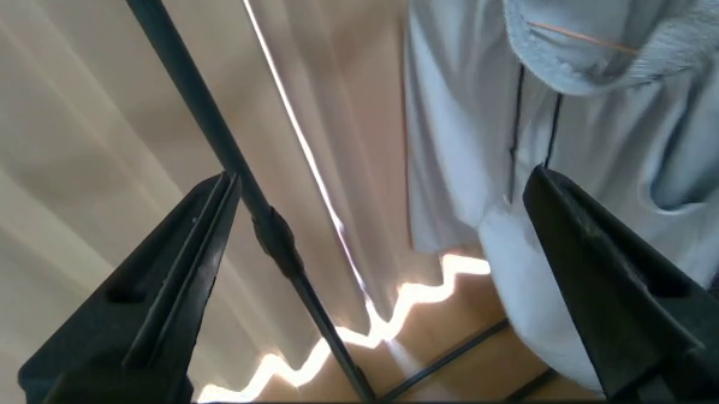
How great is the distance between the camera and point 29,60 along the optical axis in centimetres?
39.1

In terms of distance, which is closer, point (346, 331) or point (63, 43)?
point (63, 43)

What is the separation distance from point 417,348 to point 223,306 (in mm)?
533

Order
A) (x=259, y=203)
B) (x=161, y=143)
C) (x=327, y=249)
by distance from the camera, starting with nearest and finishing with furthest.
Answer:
(x=259, y=203)
(x=161, y=143)
(x=327, y=249)

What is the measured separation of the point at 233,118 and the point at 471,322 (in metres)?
0.840

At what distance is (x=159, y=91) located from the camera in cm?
46.9

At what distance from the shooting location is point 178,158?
533 millimetres

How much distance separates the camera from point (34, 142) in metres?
0.439

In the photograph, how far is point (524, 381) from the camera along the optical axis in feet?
3.084

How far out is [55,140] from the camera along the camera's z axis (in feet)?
1.470

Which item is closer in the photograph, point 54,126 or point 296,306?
point 54,126

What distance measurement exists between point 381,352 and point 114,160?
2.641ft

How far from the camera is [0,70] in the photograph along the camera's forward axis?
1.264 ft

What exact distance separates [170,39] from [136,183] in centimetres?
34.6

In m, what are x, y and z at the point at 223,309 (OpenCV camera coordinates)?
(-0.270, 0.212, 0.766)

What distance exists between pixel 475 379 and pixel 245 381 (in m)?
0.567

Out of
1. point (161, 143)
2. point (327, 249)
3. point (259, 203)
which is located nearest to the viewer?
point (259, 203)

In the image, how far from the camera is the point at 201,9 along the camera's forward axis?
0.415 m

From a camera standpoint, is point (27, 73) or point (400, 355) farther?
point (400, 355)

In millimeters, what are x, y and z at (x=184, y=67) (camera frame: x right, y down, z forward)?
(-117, -90, 257)

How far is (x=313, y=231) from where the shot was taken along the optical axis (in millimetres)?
711

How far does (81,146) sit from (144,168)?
0.077 metres

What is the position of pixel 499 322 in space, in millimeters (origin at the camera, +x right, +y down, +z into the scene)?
(374, 323, 1049)
